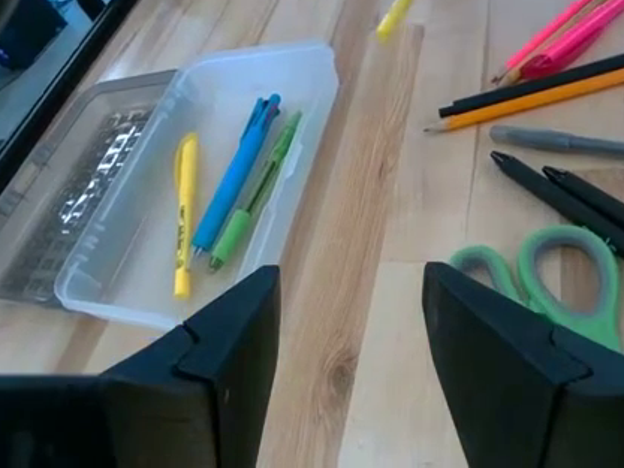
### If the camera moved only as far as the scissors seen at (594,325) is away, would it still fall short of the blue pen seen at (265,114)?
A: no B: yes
B

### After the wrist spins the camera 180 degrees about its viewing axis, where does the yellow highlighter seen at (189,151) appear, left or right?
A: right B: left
A

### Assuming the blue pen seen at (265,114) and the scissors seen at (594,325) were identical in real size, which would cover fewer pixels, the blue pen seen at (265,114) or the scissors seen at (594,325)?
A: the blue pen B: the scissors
A

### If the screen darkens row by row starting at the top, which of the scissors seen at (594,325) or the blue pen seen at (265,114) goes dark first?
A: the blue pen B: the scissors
A

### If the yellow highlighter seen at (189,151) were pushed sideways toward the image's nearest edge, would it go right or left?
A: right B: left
B

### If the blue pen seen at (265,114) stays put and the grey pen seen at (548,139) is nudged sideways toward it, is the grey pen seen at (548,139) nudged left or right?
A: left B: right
A

